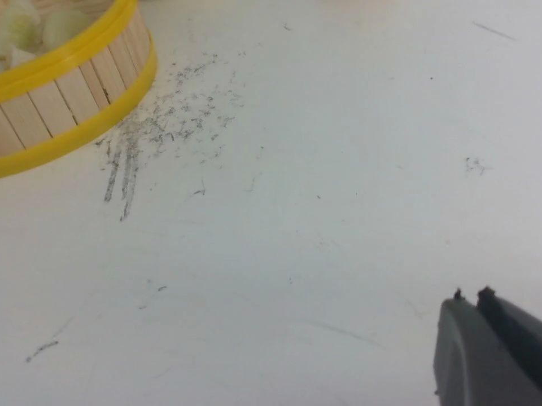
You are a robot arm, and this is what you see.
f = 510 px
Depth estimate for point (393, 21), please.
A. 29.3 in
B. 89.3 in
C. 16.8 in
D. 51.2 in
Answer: C
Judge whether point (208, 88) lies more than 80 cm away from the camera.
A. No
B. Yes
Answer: A
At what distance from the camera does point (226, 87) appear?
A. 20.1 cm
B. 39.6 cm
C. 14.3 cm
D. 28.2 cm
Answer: B
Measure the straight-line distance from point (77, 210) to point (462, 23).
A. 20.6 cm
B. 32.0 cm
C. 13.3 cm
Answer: B
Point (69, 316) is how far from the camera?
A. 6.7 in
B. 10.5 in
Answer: B
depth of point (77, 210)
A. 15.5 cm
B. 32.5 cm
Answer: B
